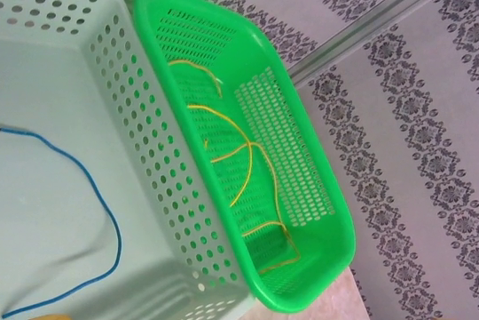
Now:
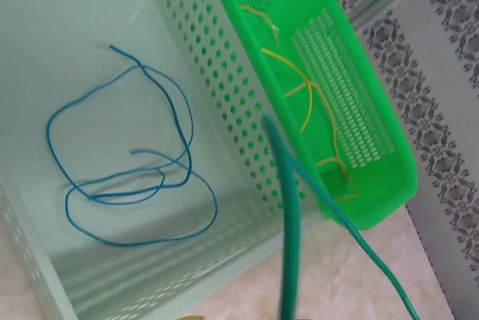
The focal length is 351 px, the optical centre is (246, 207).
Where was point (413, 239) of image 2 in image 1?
[353, 293]
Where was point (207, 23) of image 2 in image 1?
[137, 86]
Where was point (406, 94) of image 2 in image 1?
[348, 147]
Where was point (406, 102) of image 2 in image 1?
[348, 155]
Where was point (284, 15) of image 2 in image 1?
[228, 69]
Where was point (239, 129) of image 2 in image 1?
[170, 200]
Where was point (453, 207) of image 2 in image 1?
[391, 259]
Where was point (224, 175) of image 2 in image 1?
[152, 249]
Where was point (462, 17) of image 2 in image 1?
[398, 81]
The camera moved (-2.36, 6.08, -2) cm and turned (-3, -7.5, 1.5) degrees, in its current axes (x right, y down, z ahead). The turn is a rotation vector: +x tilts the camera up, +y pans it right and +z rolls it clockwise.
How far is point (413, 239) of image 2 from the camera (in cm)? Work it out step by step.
Match in image 1: (353, 293)
Lens distortion: small
Without the rotation = (353, 293) rotated by (3, 7.5, -1.5) degrees = (406, 274)
Shift in y = 274 − 239 = 35 px
Pixels from centre = 274 − 207 = 67 px
Depth = (focal length × move down − pixels from centre × move ahead) ÷ shift = (351 × 6.08 − 67 × (-2)) ÷ 35 = (2134.08 − (-134)) ÷ 35 = 2268.08 ÷ 35 = 64.8 cm
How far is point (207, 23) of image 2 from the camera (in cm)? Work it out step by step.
Match in image 1: (137, 86)
Lens distortion: small
Without the rotation = (137, 86) rotated by (3, 7.5, -1.5) degrees = (181, 72)
Shift in y = 72 − 23 = 49 px
Pixels from centre = 72 − 207 = -135 px
Depth = (focal length × move down − pixels from centre × move ahead) ÷ shift = (351 × 6.08 − (-135) × (-2)) ÷ 49 = (2134.08 − 270) ÷ 49 = 1864.08 ÷ 49 = 38.0 cm
